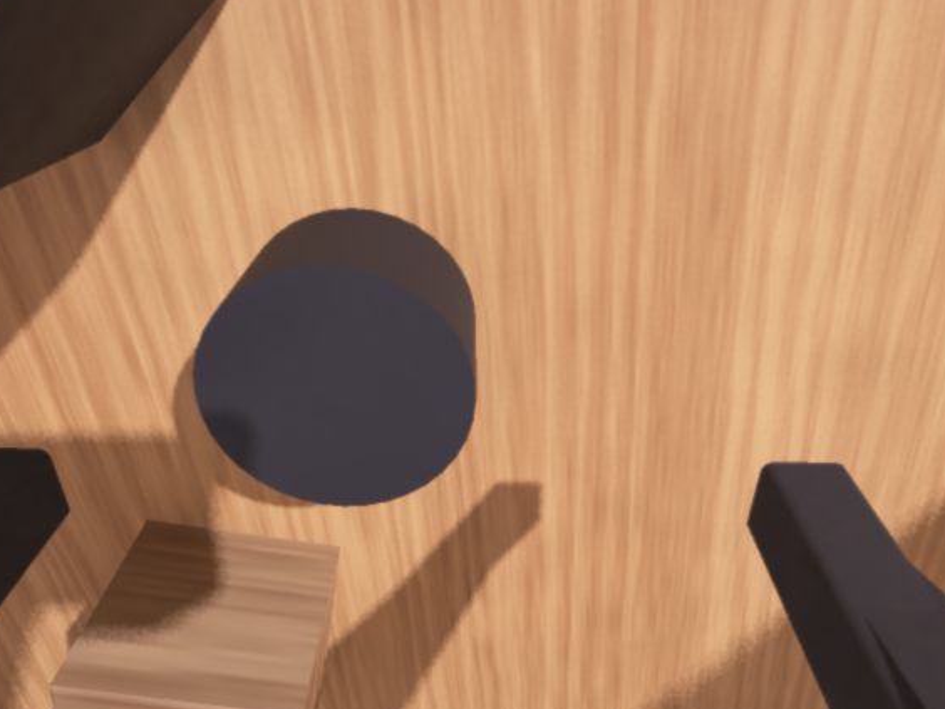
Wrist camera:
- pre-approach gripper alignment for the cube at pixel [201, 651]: left by 3.9 centimetres, then down by 5.1 centimetres
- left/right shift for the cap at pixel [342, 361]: left by 1.0 centimetres
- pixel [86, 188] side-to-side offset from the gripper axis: left by 5.6 centimetres
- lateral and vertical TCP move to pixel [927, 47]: right by 7.5 centimetres, then up by 4.5 centimetres
